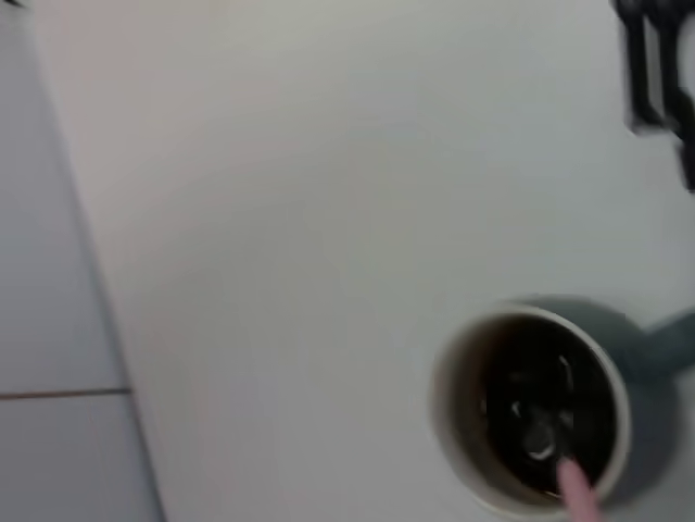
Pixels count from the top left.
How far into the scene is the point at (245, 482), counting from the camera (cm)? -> about 45.6 cm
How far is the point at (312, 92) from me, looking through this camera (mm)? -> about 461 mm
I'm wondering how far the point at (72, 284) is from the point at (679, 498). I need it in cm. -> about 44.6 cm
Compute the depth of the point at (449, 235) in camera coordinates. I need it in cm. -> about 38.8 cm
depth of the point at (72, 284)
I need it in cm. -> about 53.6 cm
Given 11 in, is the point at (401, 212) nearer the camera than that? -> no
